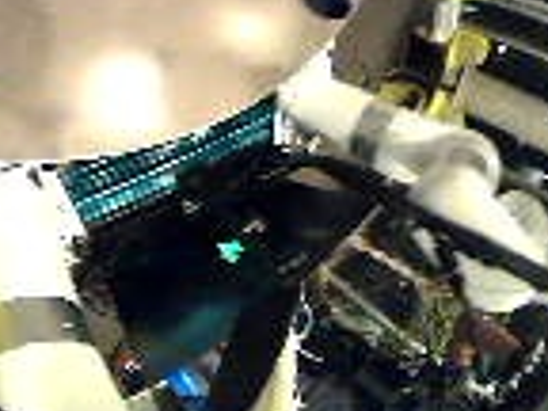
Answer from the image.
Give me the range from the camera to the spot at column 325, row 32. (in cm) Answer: It's roughly 32.9 centimeters from the lens.
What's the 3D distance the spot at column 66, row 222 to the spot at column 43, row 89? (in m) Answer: Best guess: 0.200 meters.
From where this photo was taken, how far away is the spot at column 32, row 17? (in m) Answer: 0.104 meters.
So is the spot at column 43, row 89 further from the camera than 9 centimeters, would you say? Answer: Yep.
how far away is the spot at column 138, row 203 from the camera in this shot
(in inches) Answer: About 14.4 inches from the camera.
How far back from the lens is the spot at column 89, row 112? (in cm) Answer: It's roughly 17.8 centimeters from the lens.
